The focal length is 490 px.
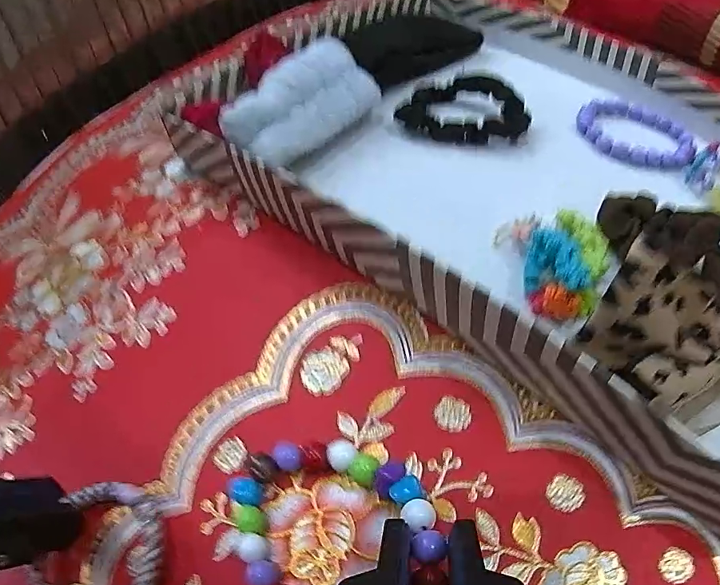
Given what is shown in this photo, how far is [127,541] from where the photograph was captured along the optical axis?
144 millimetres

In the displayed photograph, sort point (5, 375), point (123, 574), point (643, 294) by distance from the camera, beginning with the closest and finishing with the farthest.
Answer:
point (643, 294), point (123, 574), point (5, 375)

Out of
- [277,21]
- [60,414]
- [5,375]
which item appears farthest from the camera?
[277,21]

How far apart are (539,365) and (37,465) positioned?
20.1cm

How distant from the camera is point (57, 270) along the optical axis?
9.55 inches

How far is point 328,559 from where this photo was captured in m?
0.132

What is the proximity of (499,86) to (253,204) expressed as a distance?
5.69 inches

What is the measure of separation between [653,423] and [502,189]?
13.7 centimetres

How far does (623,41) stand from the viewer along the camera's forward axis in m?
0.343

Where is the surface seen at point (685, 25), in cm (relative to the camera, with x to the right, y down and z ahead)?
(24.7, -24.1, 29.8)

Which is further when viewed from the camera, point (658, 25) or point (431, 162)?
point (658, 25)

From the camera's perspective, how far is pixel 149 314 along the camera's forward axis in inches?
8.09

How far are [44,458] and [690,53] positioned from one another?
0.504 metres

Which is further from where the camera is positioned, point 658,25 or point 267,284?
point 658,25

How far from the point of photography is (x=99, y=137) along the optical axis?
33.6 cm

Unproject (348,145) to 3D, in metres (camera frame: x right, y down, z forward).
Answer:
(-0.007, -0.079, 0.256)

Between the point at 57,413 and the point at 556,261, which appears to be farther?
the point at 57,413

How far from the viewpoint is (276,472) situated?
149mm

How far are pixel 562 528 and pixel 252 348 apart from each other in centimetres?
12.8

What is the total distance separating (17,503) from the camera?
0.127 m

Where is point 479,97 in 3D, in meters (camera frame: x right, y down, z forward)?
(0.067, -0.120, 0.276)

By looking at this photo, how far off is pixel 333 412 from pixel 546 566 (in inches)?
3.37

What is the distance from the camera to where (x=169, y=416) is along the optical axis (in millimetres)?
172
